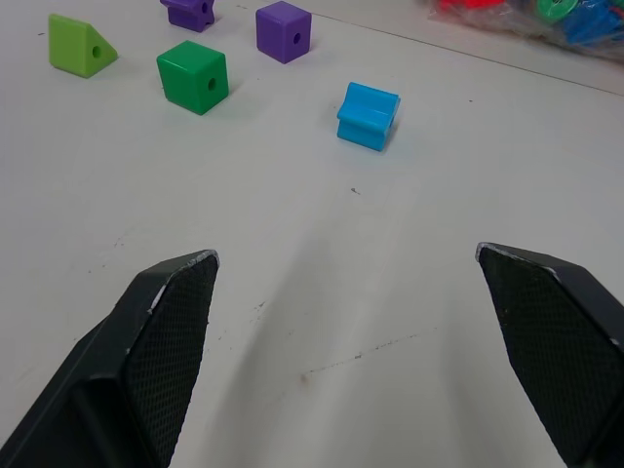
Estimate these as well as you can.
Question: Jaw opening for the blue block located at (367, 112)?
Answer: Just about 3.1 centimeters.

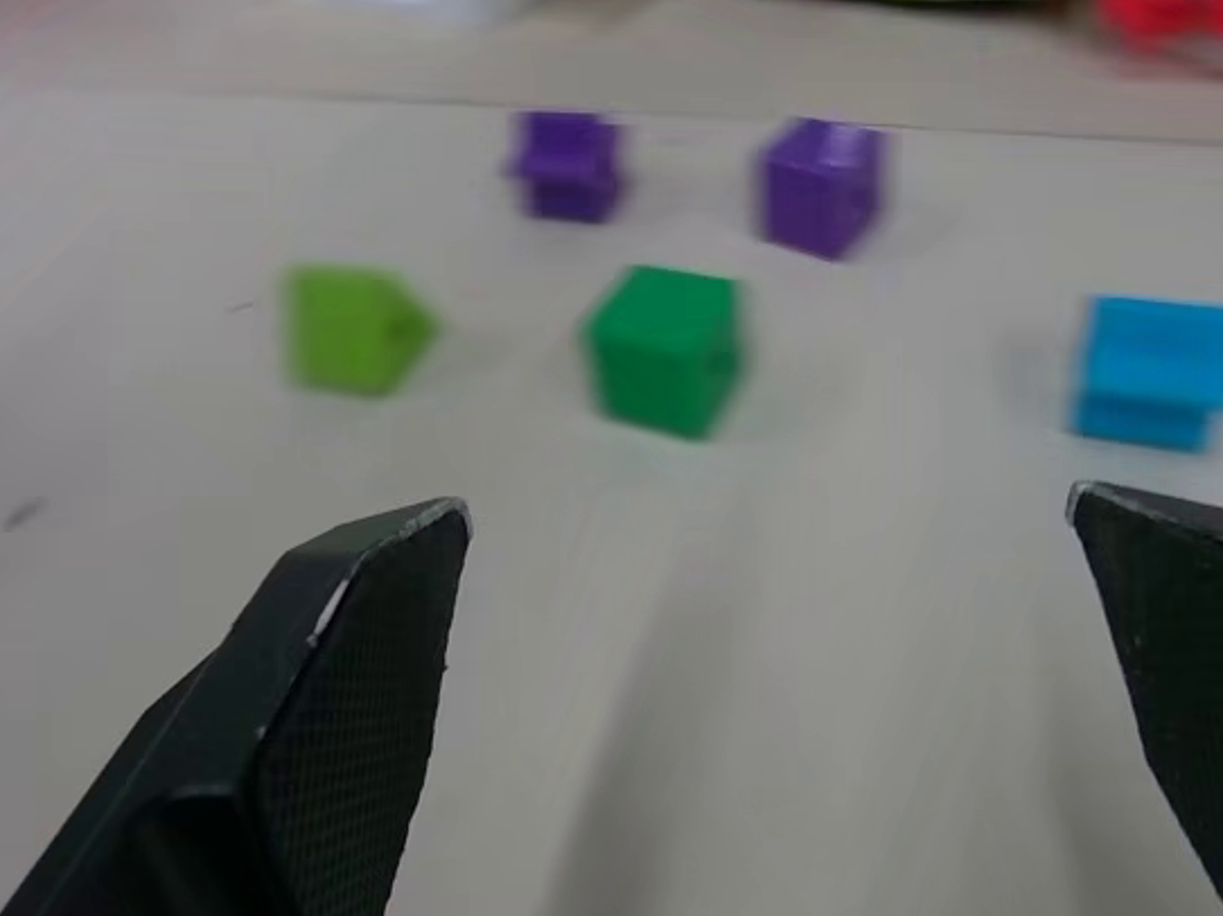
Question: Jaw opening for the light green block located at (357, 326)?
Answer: Just about 3.8 centimeters.

